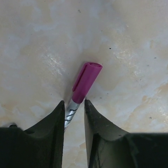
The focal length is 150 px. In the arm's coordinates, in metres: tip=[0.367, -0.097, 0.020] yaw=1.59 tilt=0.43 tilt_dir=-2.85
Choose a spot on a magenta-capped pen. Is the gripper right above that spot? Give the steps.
Magenta-capped pen: pixel (82, 91)
Going straight down, the gripper lands at: (75, 103)
Gap right in the image ≈ 0.006 m
Gap up in the image ≈ 0.017 m
Image right, in the arm's axes = (cos(yaw), sin(yaw)) = (cos(1.59), sin(1.59)) = (-0.019, 1.000)
Image up, in the arm's axes = (-sin(yaw), cos(yaw)) = (-1.000, -0.019)
Move = gap right × image right + gap up × image up = 0.006 × (-0.019, 1.000) + 0.017 × (-1.000, -0.019) = (-0.017, 0.006) m
Goal = tip + move = (0.367, -0.097) + (-0.017, 0.006) = (0.350, -0.091) m
Length of the move = √((-0.017)² + 0.006²) = 0.018 m
Lined up (within 0.02 m)? 0.018 < 0.02, so yes
